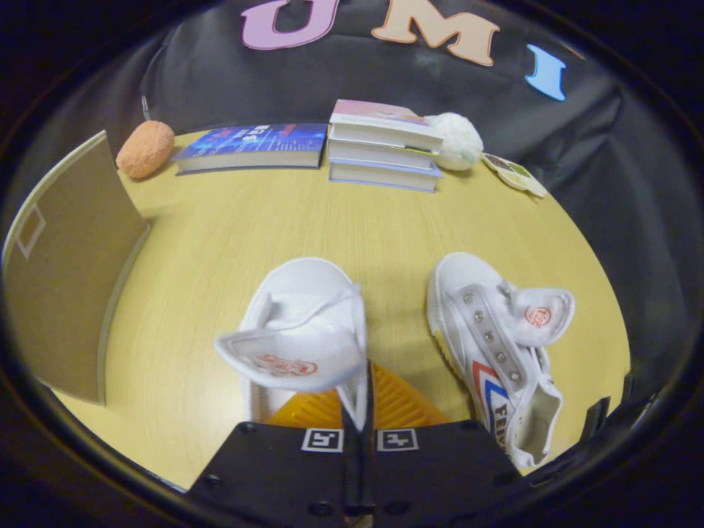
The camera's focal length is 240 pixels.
Relative to the camera, is the table at pixel <201, 242> farther off than the white puff at pixel <456, 141>? Return JSON.
Answer: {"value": false}
distance from camera to the point at <356, 139>? Use metres. A rough figure will do. Return JSON.
Answer: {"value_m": 0.29}
is the point at <510, 189> further away than 0.63 meters from cam
Return JSON.
Answer: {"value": false}
